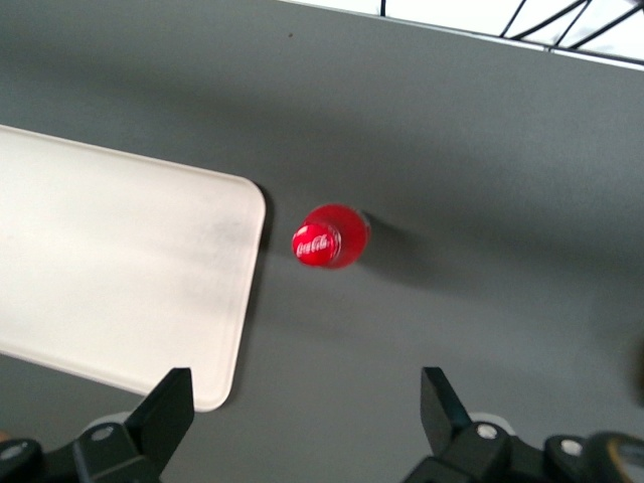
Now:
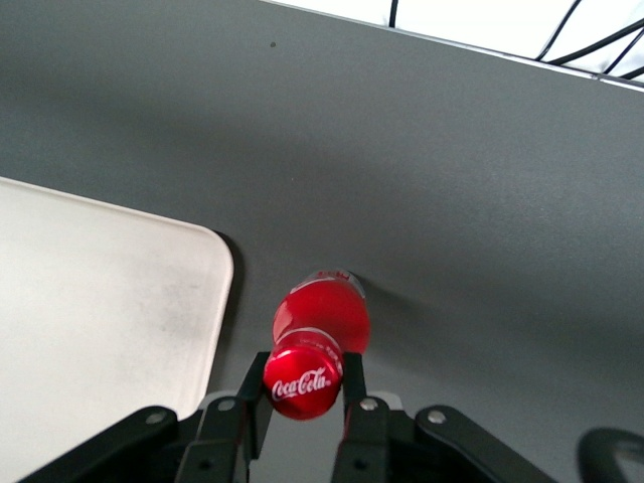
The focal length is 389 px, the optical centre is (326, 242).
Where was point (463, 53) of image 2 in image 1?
[439, 34]
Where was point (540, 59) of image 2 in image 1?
[503, 36]
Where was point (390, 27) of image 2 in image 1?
[382, 16]
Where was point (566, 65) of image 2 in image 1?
[523, 40]
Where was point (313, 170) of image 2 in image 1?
[324, 132]
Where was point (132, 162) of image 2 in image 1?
[187, 131]
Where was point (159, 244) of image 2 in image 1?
[210, 192]
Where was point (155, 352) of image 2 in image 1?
[209, 274]
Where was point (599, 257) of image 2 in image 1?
[548, 193]
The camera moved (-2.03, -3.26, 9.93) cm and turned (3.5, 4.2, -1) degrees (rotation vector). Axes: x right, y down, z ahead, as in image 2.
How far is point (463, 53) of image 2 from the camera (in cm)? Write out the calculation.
Same point in image 1: (439, 34)
Lens distortion: small
Corrected for the turn = (439, 34) rotated by (-3.5, -4.2, 1) degrees = (409, 69)
Disparity in x = 409 - 463 = -54 px
Pixels from centre = 409 - 326 = 83 px
Depth = (focal length * move right - pixels from centre * move ahead) / disparity = (389 * (-2.03) - 83 * 9.93) / (-54) = (-789.67 - 824.19) / (-54) = -1613.86 / (-54) = 29.9 cm
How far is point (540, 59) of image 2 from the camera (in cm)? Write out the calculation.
Same point in image 1: (503, 36)
Lens distortion: small
Corrected for the turn = (503, 36) rotated by (-3.5, -4.2, 1) degrees = (468, 74)
Disparity in x = 468 - 540 = -72 px
Pixels from centre = 468 - 326 = 142 px
Depth = (focal length * move right - pixels from centre * move ahead) / disparity = (389 * (-2.03) - 142 * 9.93) / (-72) = (-789.67 - 1410.06) / (-72) = -2199.73 / (-72) = 30.6 cm
